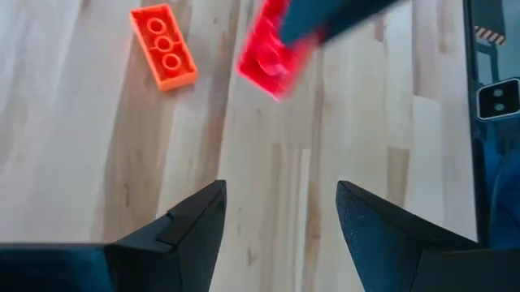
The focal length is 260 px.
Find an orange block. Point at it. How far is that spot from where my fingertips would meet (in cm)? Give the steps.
Where the fingertips would meet: at (286, 194), depth ≈ 11.0 cm
Orange block: at (156, 27), depth ≈ 21.7 cm
Ahead = object depth − fingertip depth = 21.7 − 11.0 = 10.7 cm
Right of the fingertips ≈ -9.8 cm
Down from the fingertips ≈ -11.9 cm
Distance = √(ahead² + right² + down²) = √(10.7² + (-9.8)² + (-11.9)²) = 18.8 cm
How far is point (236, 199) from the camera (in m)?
0.234
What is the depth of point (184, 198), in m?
0.220
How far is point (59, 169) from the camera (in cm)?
19.6
